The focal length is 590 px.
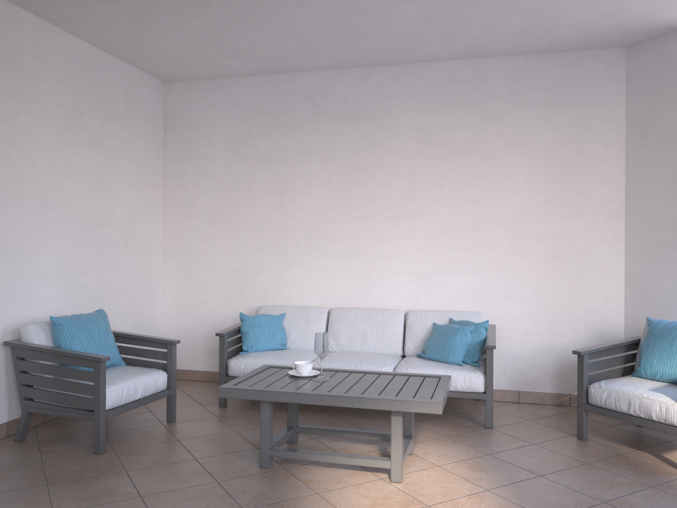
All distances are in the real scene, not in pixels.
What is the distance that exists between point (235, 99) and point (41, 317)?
2.61 m

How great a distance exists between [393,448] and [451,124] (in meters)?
2.93

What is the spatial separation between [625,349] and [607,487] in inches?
52.5

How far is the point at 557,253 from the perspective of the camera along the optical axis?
189 inches

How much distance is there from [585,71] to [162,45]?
11.2ft

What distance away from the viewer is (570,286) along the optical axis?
15.7ft

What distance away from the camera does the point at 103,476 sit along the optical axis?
3.23 m

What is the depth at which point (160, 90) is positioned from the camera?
18.6ft

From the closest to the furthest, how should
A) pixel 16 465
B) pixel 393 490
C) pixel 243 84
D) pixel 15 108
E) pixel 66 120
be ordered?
pixel 393 490
pixel 16 465
pixel 15 108
pixel 66 120
pixel 243 84

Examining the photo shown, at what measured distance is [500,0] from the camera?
3849 millimetres

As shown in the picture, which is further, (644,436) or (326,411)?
(326,411)

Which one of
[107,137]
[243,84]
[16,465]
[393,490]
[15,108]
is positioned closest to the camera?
[393,490]

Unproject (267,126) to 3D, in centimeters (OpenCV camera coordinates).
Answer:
(-66, -119, 547)

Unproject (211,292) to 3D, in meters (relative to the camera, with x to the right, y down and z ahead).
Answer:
(-1.21, 0.37, 5.61)

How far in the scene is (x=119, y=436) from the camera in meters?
3.93

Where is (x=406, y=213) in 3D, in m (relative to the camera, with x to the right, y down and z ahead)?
(0.59, -0.36, 5.13)

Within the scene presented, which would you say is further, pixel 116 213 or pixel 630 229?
pixel 116 213

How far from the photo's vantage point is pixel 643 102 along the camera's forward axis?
4.55 m

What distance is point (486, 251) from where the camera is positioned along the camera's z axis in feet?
16.3

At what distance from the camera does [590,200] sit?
475cm

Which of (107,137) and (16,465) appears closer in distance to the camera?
(16,465)

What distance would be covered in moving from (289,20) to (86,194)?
209 centimetres

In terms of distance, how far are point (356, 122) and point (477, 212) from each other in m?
1.34
